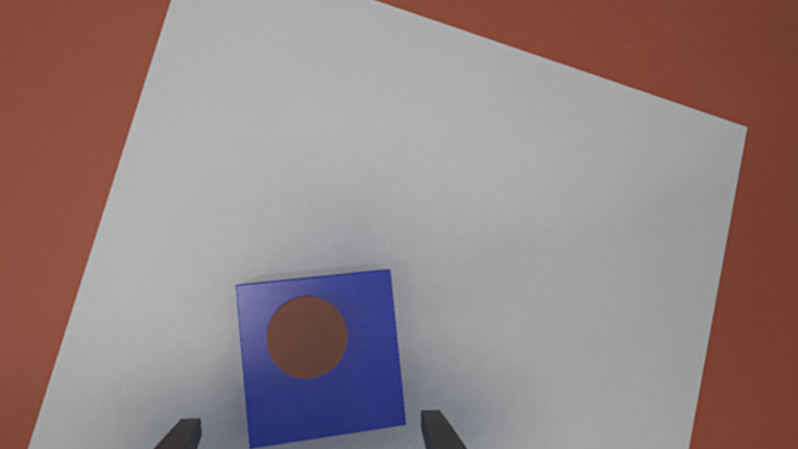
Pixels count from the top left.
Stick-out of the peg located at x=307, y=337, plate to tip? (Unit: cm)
0.8 centimetres

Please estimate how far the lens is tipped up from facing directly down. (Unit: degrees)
15 deg

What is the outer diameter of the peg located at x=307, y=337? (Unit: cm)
4.2 centimetres

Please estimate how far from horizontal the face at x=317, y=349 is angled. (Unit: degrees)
0 deg

